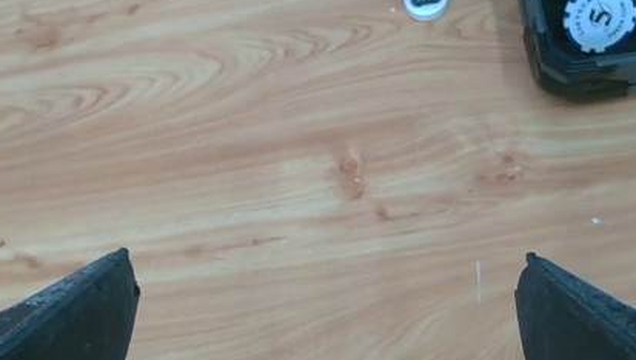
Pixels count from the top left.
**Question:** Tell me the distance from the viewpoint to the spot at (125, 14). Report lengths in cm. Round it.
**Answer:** Roughly 48 cm.

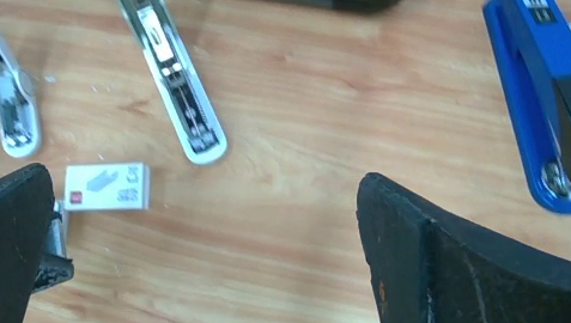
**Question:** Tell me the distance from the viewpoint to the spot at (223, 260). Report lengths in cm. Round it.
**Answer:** Roughly 34 cm.

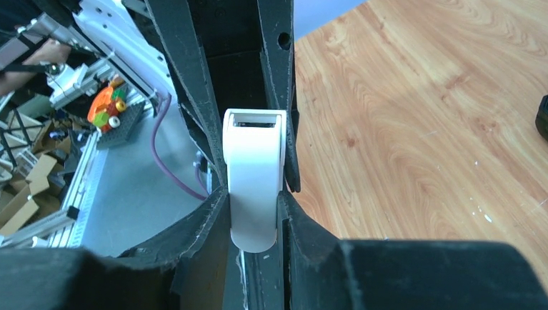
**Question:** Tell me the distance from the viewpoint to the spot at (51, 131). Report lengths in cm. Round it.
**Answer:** Roughly 283 cm.

